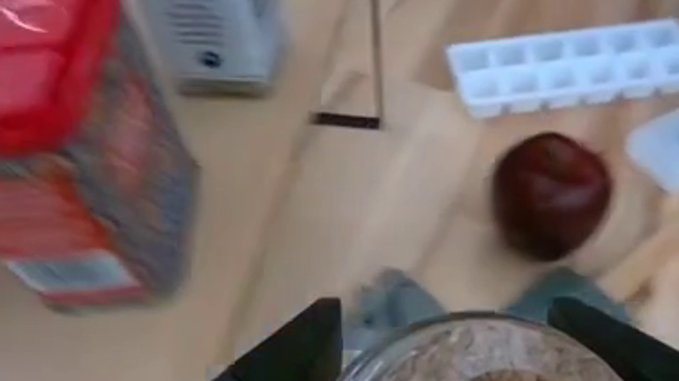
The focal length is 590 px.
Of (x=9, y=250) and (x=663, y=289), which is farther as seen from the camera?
(x=663, y=289)

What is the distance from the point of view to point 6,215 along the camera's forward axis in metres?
0.162

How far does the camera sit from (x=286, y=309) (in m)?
0.371

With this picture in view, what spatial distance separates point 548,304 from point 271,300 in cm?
17.2

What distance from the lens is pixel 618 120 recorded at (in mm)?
438

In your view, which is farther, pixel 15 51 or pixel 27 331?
pixel 27 331

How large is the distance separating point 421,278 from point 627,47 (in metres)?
0.269

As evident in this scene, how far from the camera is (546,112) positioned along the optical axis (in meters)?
0.451

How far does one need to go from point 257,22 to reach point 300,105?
5.3cm

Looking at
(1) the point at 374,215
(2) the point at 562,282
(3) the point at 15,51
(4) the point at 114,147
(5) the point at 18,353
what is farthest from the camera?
(1) the point at 374,215

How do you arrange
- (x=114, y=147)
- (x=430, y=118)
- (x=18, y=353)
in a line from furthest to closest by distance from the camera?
(x=430, y=118), (x=18, y=353), (x=114, y=147)

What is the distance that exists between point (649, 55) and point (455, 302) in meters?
0.267

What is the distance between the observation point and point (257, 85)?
0.866 ft

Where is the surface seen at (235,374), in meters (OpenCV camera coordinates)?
(-0.013, 0.024, 0.076)

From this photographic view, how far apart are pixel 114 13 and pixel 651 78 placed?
410mm

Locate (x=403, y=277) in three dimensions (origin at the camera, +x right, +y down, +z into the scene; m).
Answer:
(0.042, 0.056, 0.371)

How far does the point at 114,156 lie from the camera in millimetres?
172

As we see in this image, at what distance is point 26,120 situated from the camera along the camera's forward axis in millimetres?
139

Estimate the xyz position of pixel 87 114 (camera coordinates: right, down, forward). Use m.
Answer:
(-0.063, -0.019, 0.153)

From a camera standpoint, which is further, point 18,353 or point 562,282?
point 562,282

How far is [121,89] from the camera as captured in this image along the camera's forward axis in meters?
0.174

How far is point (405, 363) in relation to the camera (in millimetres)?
67

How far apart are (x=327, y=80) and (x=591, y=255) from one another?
25.5 cm
